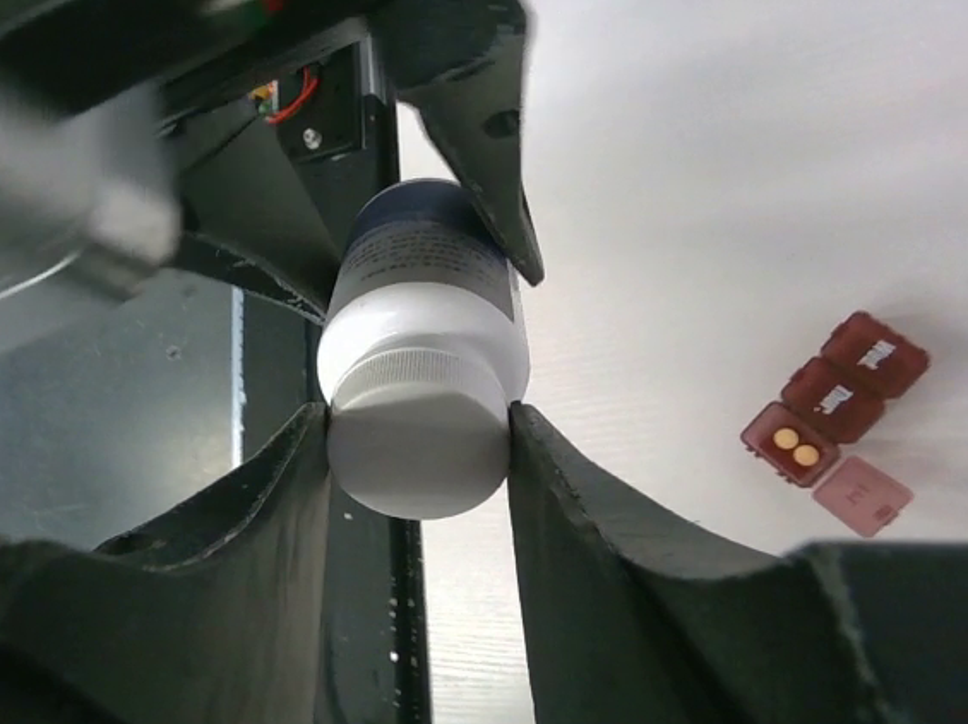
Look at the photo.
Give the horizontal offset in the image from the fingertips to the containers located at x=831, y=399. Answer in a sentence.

Seen from the wrist camera, the containers located at x=831, y=399 is offset from the fingertips by 19.5cm right.

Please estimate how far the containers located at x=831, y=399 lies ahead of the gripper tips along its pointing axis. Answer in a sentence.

The approach depth from the fingertips to the containers located at x=831, y=399 is about 9.8cm.

